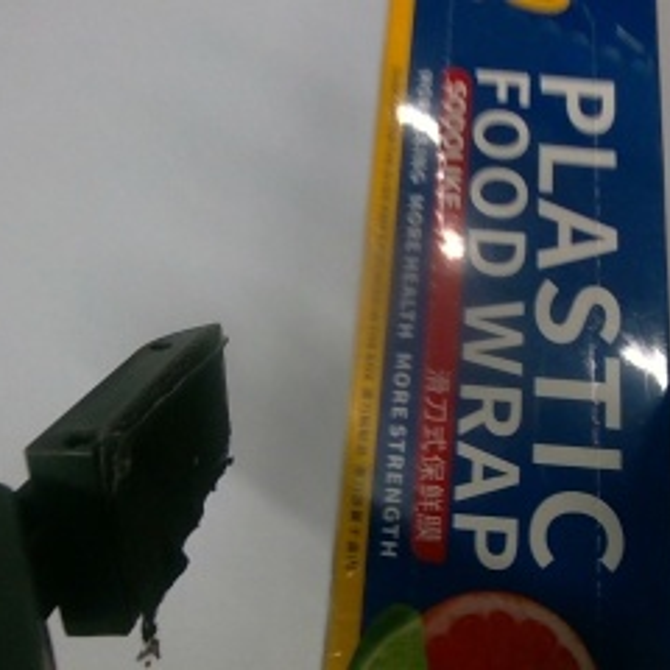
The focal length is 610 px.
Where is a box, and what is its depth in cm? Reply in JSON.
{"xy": [503, 551], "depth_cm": 9.2}
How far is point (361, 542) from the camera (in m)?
0.093
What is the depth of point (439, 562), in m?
0.091
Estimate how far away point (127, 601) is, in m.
0.068
